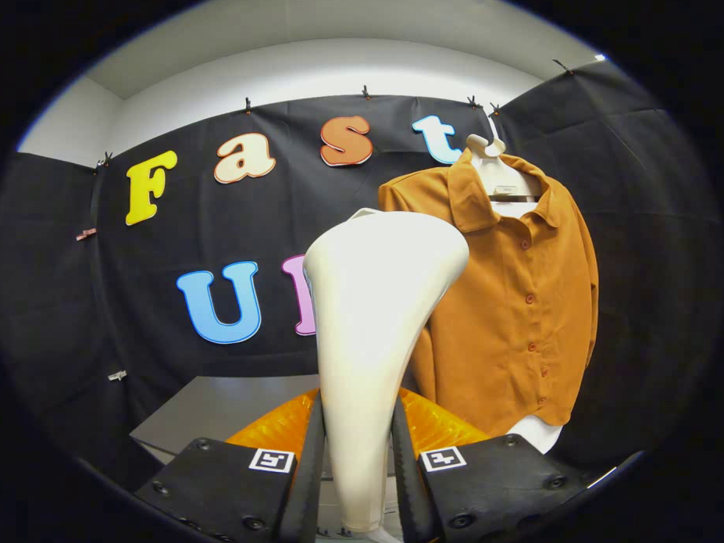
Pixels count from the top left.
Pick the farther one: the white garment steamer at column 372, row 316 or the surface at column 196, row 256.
surface at column 196, row 256
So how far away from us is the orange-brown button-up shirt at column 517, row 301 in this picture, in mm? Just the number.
350
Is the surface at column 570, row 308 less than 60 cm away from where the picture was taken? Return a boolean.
true
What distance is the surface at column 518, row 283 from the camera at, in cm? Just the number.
35.0
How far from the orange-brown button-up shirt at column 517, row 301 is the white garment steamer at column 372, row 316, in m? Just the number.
0.337
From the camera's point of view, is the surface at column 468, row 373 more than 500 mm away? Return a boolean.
false
